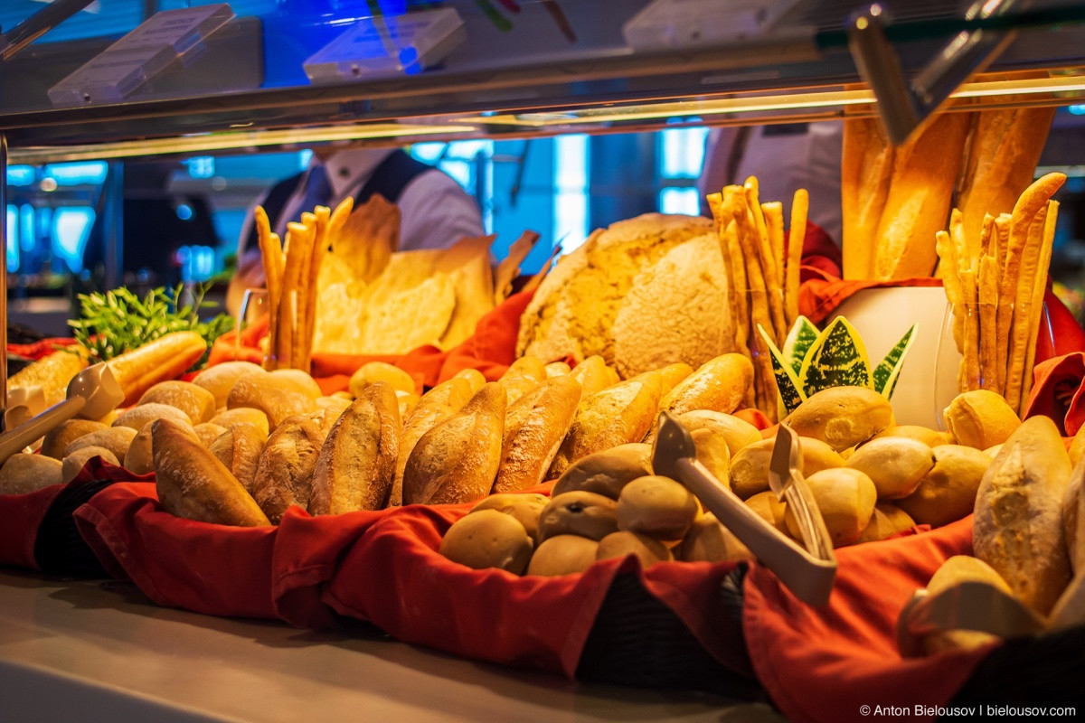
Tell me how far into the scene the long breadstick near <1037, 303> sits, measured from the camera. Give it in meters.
About 1.330m.
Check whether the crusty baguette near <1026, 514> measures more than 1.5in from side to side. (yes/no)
Yes.
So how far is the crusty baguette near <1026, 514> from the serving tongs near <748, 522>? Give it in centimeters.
approx 19.6cm
